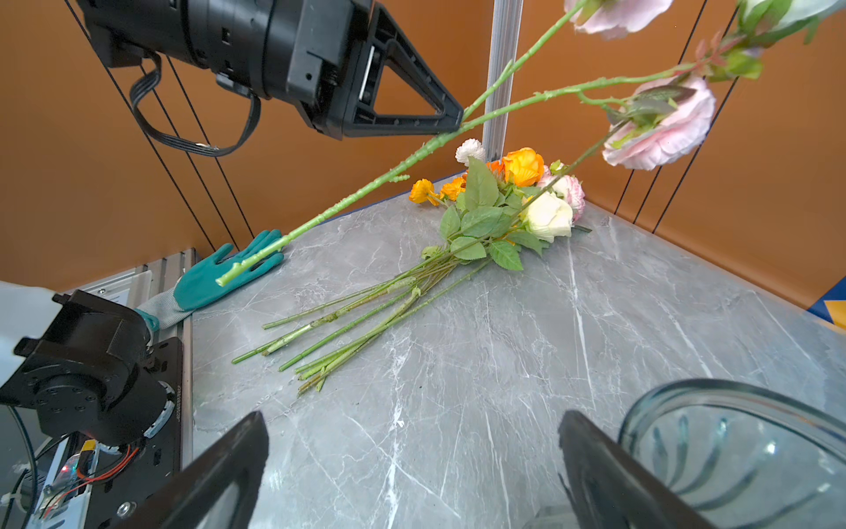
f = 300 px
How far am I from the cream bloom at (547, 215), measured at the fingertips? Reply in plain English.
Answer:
Around 40.2 centimeters, I'd say.
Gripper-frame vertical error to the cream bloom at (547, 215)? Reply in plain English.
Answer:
It's 5.3 centimeters down.
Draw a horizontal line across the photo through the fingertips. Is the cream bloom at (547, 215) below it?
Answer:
No.
